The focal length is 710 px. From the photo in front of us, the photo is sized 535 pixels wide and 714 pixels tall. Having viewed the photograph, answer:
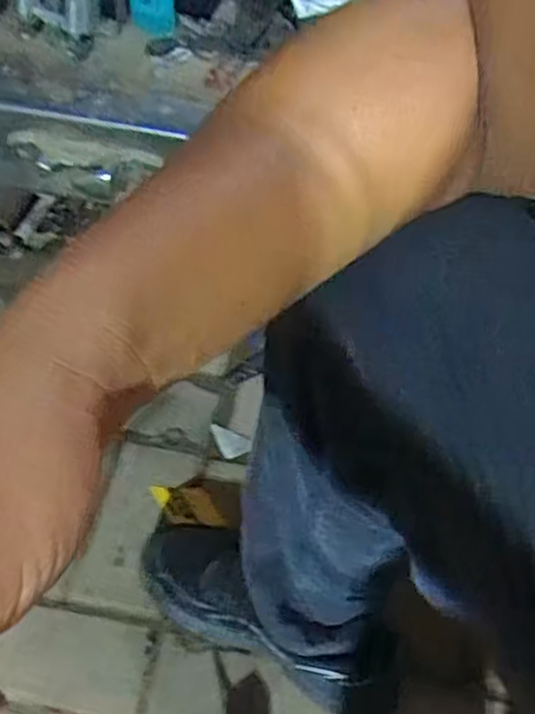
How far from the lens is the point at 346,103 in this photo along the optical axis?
0.242 metres

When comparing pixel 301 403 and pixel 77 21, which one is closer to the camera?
pixel 301 403

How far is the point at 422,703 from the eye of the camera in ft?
2.080

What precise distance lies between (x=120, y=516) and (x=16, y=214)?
17.81 inches

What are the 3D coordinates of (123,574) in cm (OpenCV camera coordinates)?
(-14.5, 22.1, 70.7)

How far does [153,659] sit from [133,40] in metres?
0.612

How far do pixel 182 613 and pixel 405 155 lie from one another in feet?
1.727

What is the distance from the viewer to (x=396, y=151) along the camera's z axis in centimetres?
24.7

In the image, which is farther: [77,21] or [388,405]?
[77,21]

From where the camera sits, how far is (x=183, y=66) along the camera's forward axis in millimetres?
711

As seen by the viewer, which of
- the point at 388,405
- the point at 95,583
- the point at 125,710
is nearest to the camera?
the point at 388,405

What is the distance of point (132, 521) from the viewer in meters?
0.741

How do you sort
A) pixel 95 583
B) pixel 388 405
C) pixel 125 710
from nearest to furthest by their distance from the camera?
pixel 388 405, pixel 125 710, pixel 95 583

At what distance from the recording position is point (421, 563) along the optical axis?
377 mm

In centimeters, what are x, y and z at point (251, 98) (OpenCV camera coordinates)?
(-0.5, -8.7, 24.3)

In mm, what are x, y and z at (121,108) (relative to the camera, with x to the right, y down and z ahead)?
(-134, -228, 667)

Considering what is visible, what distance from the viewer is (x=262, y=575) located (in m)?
0.563

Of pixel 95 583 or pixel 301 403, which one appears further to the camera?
pixel 95 583

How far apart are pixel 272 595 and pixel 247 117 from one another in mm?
422

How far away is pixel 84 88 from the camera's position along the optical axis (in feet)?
2.238

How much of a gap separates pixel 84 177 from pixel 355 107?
19.44 inches

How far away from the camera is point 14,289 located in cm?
92.5

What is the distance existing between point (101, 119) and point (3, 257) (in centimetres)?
36.7
